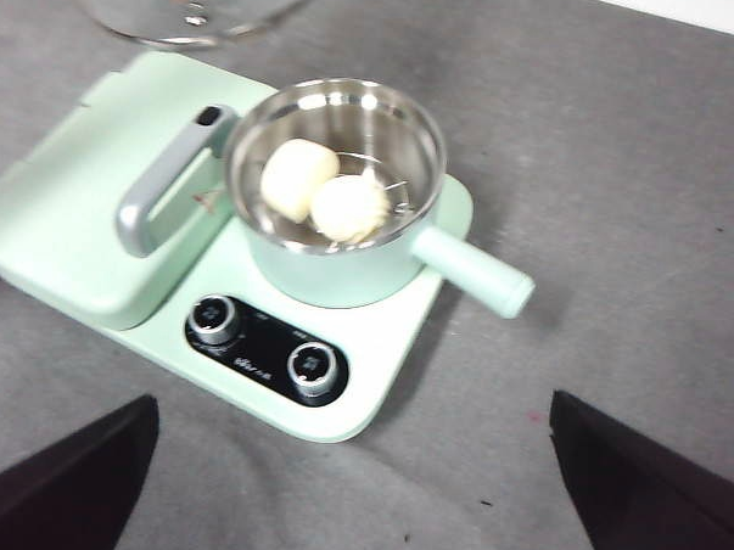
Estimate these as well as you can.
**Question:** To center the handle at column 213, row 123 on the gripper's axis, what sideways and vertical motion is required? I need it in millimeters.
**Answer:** 110 mm left, 30 mm up

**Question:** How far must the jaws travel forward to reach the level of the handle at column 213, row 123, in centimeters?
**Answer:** 34.2 cm

